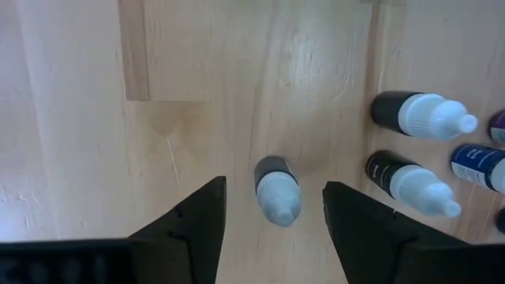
Check whether the small whitish bottle at (x=409, y=182) lies right of the TCP. True or false?
Answer:
true
distance gripper fingertips→the white-capped bottle at (x=278, y=189)? Give it in cm.
Answer:
1.3 cm
Give the vertical distance between the gripper's pointing direction and the small whitish bottle at (x=409, y=182) in the hand-mounted camera view. Give it in cm.
Answer:
up by 0.6 cm
